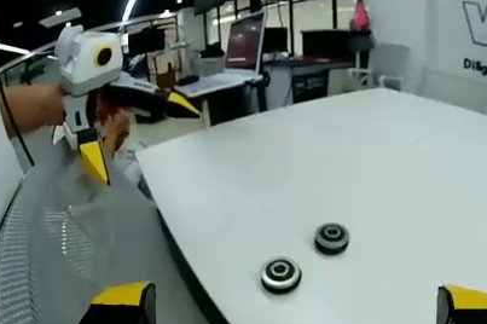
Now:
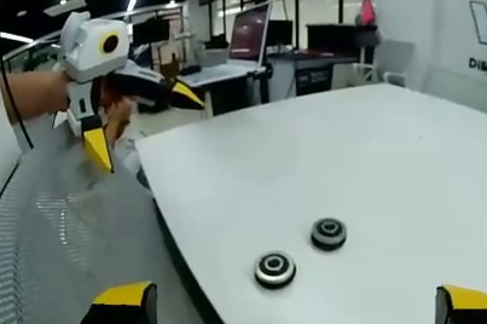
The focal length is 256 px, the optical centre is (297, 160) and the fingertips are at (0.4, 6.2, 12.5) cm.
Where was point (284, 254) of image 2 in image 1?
[289, 260]
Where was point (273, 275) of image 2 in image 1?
[279, 280]
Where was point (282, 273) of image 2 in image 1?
[287, 279]
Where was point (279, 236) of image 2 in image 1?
[282, 242]
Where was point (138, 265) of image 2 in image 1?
[142, 272]
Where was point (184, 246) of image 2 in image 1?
[189, 254]
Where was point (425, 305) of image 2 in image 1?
[427, 307]
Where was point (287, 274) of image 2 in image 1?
[293, 279]
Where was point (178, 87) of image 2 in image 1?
[173, 97]
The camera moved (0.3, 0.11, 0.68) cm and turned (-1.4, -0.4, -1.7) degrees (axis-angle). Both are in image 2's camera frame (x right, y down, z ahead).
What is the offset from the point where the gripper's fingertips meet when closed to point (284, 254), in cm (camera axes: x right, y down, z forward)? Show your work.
In image 1: (289, 260)
Lens distortion: small
Without the rotation = (289, 260) rotated by (1.4, 0.4, 1.7) degrees = (288, 253)
Disparity in x = 288 - 284 = 4 px, too small to triangulate
Depth ≈ 26.1 cm
Right of the camera ≈ -1.3 cm
Down from the camera ≈ 10.1 cm
Offset = (right, down, depth) - fingertips = (-1.3, 10.1, 26.1) - (0.4, 6.2, 12.5) = (-1.7, 3.9, 13.6) cm
Is that point where the fingertips would close? no
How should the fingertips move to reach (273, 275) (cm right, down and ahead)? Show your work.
In image 1: (279, 280)
Lens distortion: too large to triangulate
Depth ≈ 23.6 cm
Right of the camera ≈ -2.3 cm
Down from the camera ≈ 11.4 cm
Offset = (right, down, depth) - fingertips = (-2.3, 11.4, 23.6) - (0.4, 6.2, 12.5) = (-2.7, 5.2, 11.1) cm
Is that point where the fingertips would close? no
